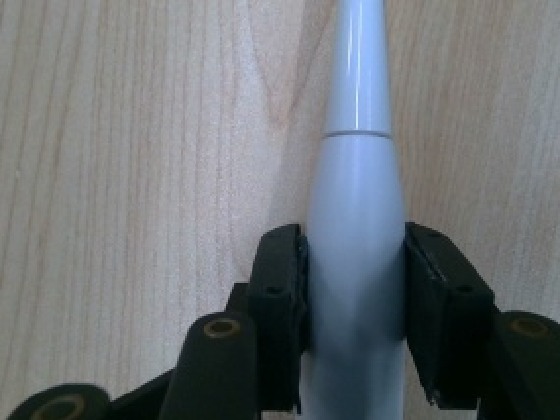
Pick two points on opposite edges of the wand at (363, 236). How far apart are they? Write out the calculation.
Actual size ≈ 2.0 cm
Opposite edges: (305, 234), (404, 238)
Size in the image = √((404 - 305)² + (238 - 234)²) = 99 px
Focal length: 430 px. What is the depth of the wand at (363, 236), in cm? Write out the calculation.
Distance from the camera = focal length · actual size / size in the image = 430 · 2.0 / 99 = 8.7 cm
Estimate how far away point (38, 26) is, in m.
0.108
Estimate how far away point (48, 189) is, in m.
0.110
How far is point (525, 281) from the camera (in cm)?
11.1
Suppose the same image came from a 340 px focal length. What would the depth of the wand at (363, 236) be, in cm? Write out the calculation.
Distance from the camera = focal length · actual size / size in the image = 340 · 2.0 / 99 = 6.9 cm
